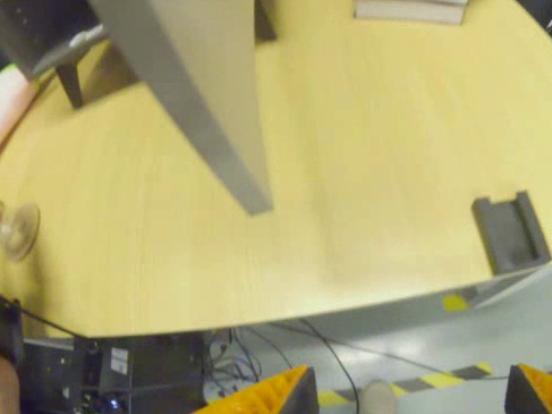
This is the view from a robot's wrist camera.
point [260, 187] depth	0.208 metres
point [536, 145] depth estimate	0.295 metres
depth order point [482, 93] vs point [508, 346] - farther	Point [508, 346]
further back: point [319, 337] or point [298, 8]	Point [319, 337]
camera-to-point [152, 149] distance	0.426 metres
